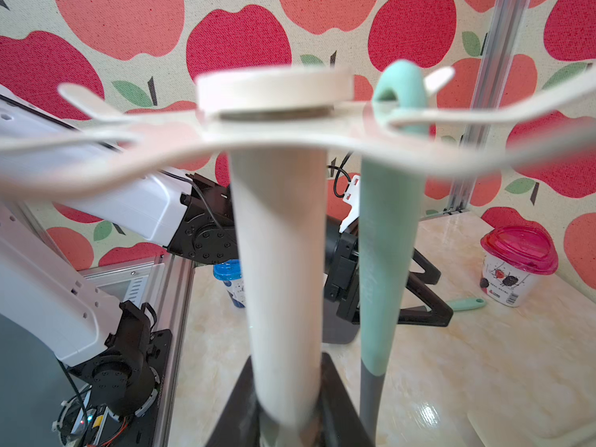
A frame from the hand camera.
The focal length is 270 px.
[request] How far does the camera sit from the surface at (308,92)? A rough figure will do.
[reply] 2 inches
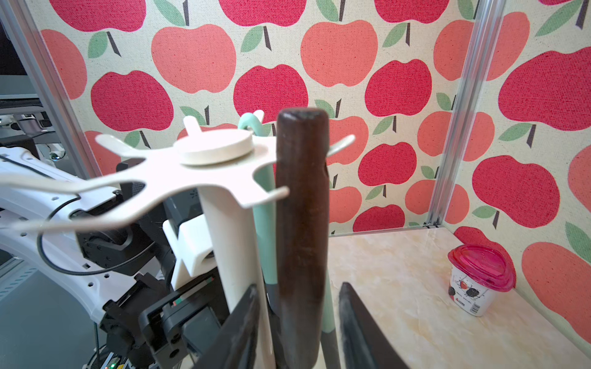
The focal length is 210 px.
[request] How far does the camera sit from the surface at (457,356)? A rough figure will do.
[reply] 14 inches
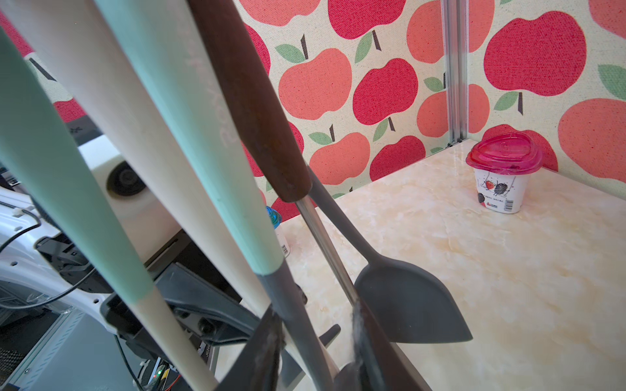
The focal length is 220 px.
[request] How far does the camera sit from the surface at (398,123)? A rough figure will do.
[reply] 25 inches
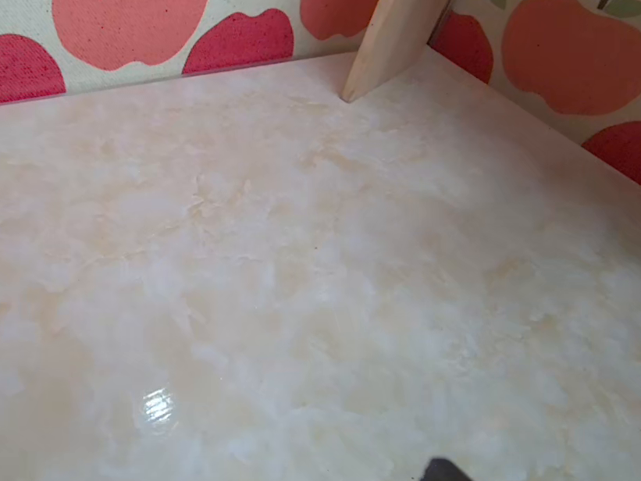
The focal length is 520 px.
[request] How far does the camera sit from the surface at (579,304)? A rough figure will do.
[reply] 21 inches
